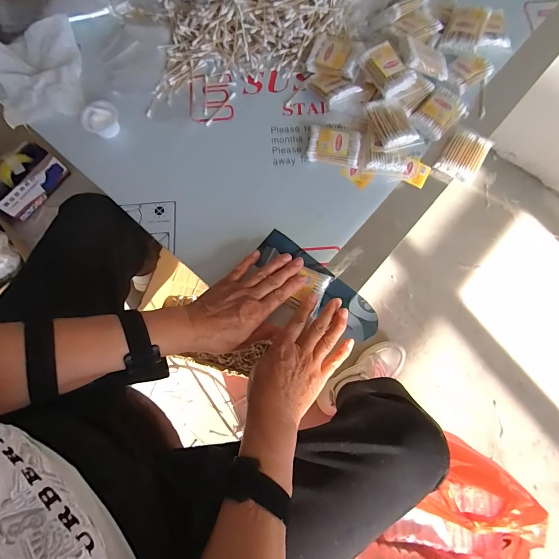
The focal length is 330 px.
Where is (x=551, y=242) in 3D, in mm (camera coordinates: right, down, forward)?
(788, -107, 948)

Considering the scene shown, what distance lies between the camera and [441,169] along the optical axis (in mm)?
480

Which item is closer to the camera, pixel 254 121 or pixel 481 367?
pixel 254 121

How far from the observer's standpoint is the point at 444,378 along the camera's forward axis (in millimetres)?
847

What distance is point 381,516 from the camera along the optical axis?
0.340 m

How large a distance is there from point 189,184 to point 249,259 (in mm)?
202

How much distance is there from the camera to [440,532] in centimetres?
56.3

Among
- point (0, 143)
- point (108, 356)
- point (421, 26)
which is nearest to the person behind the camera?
point (108, 356)

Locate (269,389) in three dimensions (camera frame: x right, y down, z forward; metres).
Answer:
(-0.011, 0.118, 0.352)

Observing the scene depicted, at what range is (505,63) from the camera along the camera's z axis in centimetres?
53.5

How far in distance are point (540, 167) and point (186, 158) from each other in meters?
1.025

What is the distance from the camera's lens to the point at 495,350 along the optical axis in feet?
2.813

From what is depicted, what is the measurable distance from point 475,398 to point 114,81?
1.031 metres

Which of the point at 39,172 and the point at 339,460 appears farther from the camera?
the point at 39,172

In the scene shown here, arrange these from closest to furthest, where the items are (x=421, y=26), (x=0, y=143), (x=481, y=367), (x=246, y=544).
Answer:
(x=246, y=544), (x=421, y=26), (x=481, y=367), (x=0, y=143)

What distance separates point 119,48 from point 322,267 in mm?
492

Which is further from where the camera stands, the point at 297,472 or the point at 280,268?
the point at 280,268

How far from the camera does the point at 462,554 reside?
0.574 metres

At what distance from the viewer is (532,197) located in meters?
0.976

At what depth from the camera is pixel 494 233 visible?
3.084ft

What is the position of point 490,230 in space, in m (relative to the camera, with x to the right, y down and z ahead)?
(0.610, -0.141, 0.948)

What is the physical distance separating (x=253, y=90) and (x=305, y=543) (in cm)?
60.6

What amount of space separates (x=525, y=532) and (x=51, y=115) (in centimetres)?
90.1
